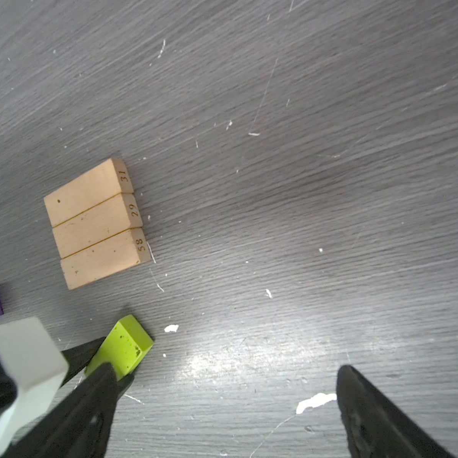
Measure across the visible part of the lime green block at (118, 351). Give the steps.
Physical span ≈ 3.1 cm
Opposite edges: (103, 341), (137, 365)
Span in the image = sqrt((137 - 103)^2 + (365 - 341)^2) = 42 px
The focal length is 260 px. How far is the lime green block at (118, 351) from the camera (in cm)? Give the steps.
Distance from the camera = focal length * physical span / span in the image = 260 * 3.1 / 42 = 19.2 cm
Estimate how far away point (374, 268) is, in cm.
14.9
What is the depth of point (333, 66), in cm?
14.7
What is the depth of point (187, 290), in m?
0.19
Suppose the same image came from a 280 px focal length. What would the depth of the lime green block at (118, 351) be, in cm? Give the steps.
Distance from the camera = focal length * physical span / span in the image = 280 * 3.1 / 42 = 20.7 cm
